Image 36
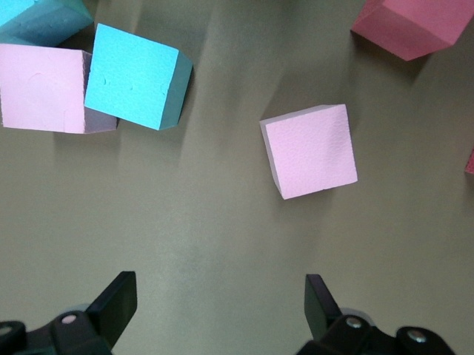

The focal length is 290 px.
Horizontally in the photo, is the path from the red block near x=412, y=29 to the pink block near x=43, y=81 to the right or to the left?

left

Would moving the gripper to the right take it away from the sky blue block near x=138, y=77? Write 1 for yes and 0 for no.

1

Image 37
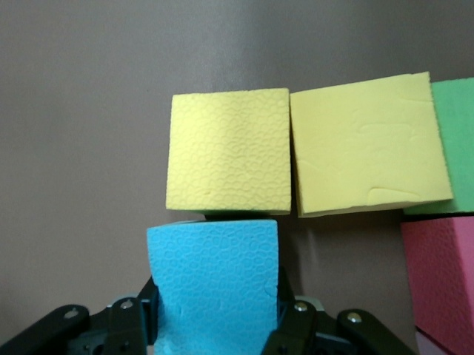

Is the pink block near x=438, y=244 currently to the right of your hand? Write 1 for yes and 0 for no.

1

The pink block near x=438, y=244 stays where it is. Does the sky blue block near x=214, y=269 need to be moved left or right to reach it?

right

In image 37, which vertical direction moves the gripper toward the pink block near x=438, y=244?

up

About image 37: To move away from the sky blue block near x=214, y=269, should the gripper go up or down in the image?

down

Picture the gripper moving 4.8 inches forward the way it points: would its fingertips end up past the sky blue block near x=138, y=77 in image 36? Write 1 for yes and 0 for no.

1

